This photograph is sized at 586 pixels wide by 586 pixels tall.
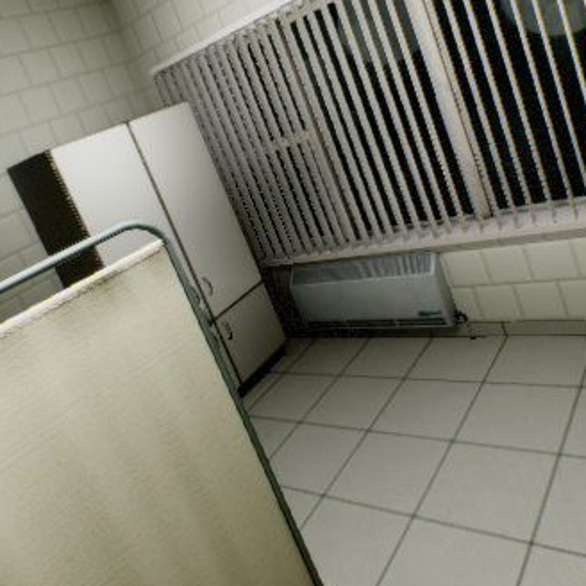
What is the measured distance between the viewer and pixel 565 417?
296cm

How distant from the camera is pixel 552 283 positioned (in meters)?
3.44

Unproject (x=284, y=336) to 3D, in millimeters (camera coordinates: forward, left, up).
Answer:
(4612, 81, -312)

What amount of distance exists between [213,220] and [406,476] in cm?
211

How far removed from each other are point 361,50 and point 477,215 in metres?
1.25

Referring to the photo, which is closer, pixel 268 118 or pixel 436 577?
pixel 436 577

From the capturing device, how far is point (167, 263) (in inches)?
62.2

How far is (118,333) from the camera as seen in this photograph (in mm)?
1501

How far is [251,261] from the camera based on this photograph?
4367mm

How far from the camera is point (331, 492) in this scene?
308 cm

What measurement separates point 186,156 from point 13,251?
4.33 feet

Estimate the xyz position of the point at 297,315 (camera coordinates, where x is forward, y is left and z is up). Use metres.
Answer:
(4.77, -0.02, -0.15)

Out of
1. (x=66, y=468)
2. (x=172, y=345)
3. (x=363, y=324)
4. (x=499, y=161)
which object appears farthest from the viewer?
(x=363, y=324)

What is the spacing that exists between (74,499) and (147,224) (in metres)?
0.70

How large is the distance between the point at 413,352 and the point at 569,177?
147 cm

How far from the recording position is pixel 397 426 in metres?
3.36

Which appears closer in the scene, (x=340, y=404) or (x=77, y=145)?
(x=77, y=145)

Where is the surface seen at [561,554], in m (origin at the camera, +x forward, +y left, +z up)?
(2.34, -0.98, -0.94)

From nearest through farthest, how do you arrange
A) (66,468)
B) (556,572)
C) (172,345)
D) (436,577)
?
(66,468) → (172,345) → (556,572) → (436,577)

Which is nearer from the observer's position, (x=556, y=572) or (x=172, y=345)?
(x=172, y=345)

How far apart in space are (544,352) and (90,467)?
9.19 ft

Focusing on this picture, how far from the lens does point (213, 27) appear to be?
3.79 meters

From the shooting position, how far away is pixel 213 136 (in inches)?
166
